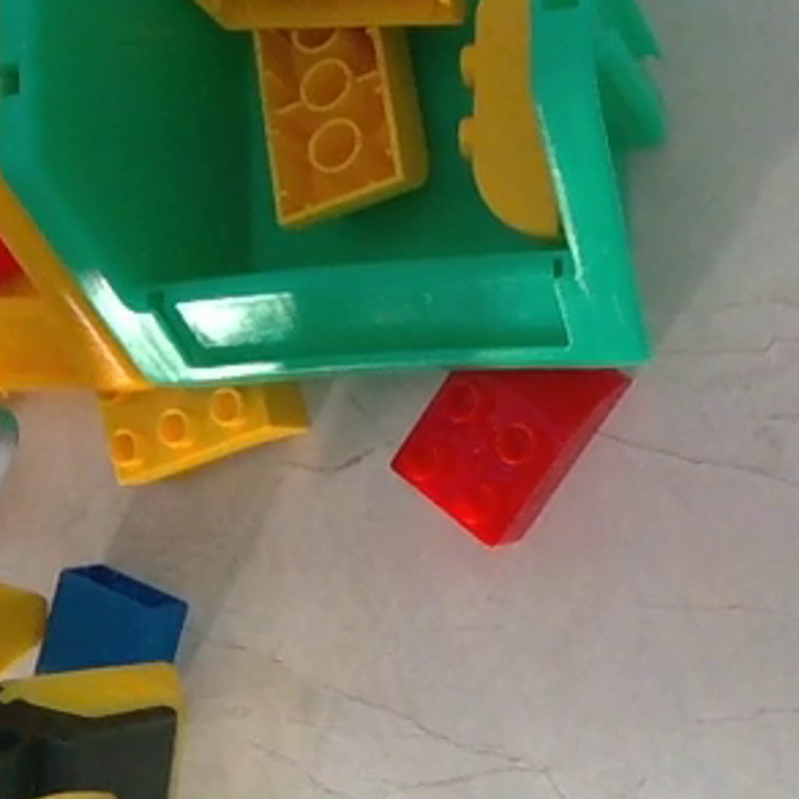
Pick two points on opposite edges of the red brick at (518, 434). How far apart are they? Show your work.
Physical size ~ 3.3 cm
Edge pixels: (445, 383), (568, 469)
Apparent size = sqrt((568 - 445)**2 + (469 - 383)**2) = 150 px
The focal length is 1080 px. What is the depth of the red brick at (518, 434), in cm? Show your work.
Distance from the camera = focal length * physical size / apparent size = 1080 * 3.3 / 150 = 23.8 cm
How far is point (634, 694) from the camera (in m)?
0.248
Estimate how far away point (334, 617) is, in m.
0.274
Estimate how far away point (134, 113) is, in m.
0.234
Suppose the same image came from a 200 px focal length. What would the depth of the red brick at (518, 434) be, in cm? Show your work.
Distance from the camera = focal length * physical size / apparent size = 200 * 3.3 / 150 = 4.4 cm
